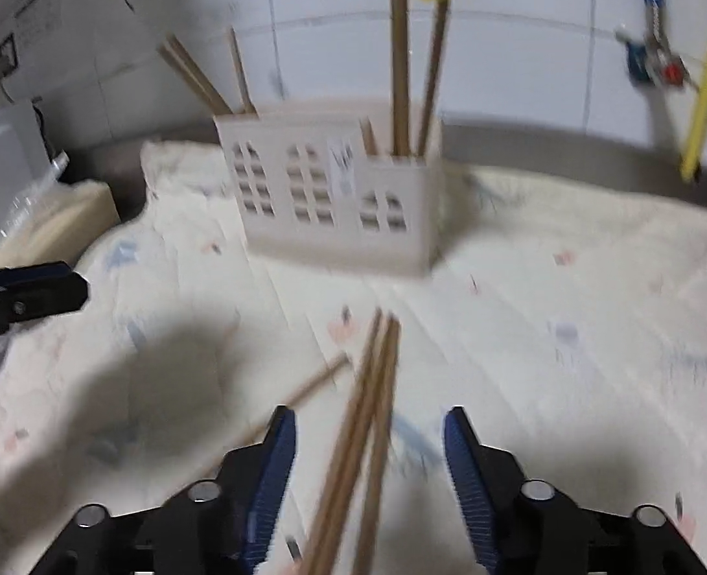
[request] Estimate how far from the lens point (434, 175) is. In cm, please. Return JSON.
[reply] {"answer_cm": 29.6}
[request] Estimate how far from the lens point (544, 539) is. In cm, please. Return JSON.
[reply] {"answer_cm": 5.6}
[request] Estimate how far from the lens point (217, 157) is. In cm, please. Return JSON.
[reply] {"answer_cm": 43.5}
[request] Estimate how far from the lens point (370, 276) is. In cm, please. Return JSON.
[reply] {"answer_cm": 34.9}
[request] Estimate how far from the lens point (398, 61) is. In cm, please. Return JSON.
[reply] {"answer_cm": 20.7}
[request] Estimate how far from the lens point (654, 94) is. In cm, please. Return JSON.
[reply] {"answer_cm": 27.7}
